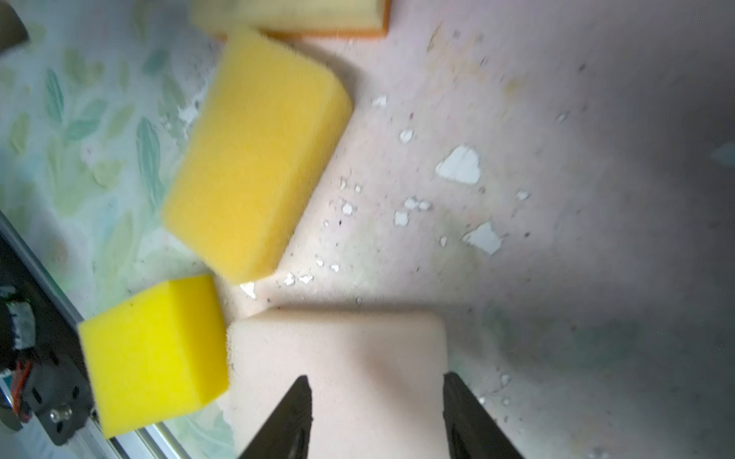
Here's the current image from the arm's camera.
> would 0.06 metres of forward travel leave the gripper short of the whitish sponge @ (338, 345)
Reply YES or NO.
NO
> sideways offset the whitish sponge @ (338, 345) vs gripper
In m, please.
Left: 0.015 metres
